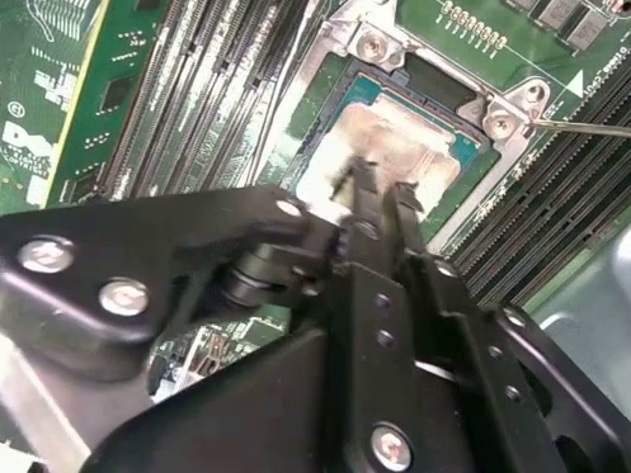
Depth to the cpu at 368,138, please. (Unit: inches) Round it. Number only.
6
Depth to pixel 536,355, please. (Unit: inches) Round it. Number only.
4
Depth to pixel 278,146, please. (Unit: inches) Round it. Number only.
6
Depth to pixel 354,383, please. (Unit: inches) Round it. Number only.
3
